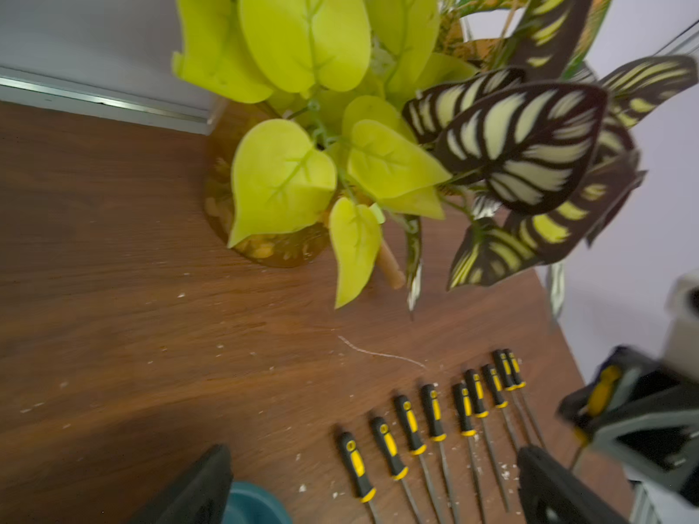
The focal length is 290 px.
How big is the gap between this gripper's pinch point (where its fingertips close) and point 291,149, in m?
0.113

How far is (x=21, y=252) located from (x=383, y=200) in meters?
0.267

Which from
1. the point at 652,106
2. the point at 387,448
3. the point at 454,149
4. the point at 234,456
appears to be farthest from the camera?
the point at 387,448

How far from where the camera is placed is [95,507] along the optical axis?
0.191 m

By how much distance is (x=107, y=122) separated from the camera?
0.302 meters

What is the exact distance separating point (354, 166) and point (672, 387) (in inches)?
9.57

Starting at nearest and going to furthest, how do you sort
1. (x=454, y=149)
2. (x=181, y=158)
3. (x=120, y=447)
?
(x=454, y=149), (x=120, y=447), (x=181, y=158)

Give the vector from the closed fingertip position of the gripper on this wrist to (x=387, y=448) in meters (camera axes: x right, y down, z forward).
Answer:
(0.033, 0.126, 0.203)

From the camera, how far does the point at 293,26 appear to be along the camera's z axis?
4.63 inches

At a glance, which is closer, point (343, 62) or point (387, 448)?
point (343, 62)

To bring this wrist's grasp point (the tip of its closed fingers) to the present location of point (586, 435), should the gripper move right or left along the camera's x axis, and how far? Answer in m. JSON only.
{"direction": "right", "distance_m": 0.143}

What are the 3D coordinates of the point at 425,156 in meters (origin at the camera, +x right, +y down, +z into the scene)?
(0.033, -0.041, 0.125)

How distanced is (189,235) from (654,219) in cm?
86.3

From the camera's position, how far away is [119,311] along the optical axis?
0.242 m

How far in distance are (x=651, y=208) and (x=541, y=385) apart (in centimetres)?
44.8

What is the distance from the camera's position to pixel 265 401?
266 millimetres

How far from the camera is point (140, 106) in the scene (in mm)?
324

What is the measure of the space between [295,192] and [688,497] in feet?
0.950

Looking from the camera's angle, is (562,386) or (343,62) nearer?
(343,62)

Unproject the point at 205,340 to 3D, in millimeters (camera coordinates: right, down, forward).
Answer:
(-124, 65, 263)

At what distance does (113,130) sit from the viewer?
0.989ft

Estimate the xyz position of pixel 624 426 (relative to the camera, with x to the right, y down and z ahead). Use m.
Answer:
(0.168, 0.093, 0.161)

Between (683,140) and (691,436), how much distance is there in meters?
0.709

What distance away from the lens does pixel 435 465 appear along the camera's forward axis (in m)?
0.325

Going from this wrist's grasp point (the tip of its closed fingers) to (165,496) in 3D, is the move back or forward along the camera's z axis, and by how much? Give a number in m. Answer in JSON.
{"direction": "back", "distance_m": 0.020}

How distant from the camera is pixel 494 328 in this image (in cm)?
49.5

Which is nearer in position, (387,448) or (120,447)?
(120,447)
